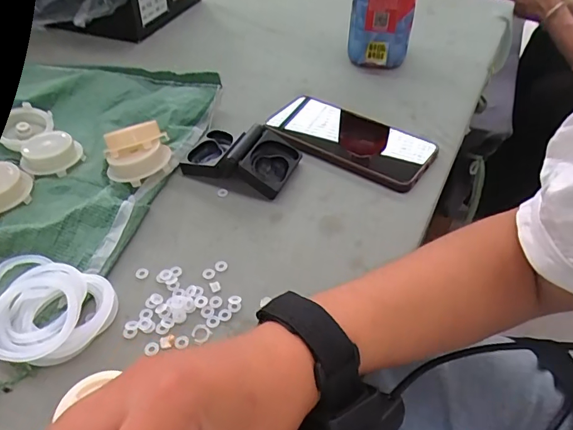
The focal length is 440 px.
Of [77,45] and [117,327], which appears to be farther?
[77,45]

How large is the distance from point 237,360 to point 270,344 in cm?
2.4

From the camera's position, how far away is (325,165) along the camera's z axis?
42.7 centimetres

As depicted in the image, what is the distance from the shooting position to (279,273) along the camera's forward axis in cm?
33.5

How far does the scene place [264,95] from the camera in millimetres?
530

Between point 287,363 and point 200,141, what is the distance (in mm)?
294

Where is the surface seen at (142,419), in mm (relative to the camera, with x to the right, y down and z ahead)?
(-49, 70, 151)

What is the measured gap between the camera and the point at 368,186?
407 millimetres

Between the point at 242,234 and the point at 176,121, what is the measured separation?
0.517 feet

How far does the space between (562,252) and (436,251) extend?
73 millimetres

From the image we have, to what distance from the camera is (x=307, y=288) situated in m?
0.33

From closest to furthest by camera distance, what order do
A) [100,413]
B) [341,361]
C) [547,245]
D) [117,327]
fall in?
[100,413] < [341,361] < [547,245] < [117,327]

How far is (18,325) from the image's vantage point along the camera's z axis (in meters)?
0.28

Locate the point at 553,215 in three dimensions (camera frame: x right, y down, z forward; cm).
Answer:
(14.2, 0.0, 23.5)

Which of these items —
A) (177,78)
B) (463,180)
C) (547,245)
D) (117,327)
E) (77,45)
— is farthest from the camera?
(463,180)

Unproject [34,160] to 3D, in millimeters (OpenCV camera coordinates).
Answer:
(-229, -49, 400)

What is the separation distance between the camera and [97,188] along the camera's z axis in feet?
1.29

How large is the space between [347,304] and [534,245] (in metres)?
0.12

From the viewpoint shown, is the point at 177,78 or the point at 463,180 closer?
the point at 177,78

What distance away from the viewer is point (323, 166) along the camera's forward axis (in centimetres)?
42.7

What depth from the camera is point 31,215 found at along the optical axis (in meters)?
0.37

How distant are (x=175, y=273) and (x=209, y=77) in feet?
0.78

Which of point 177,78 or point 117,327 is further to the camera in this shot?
point 177,78
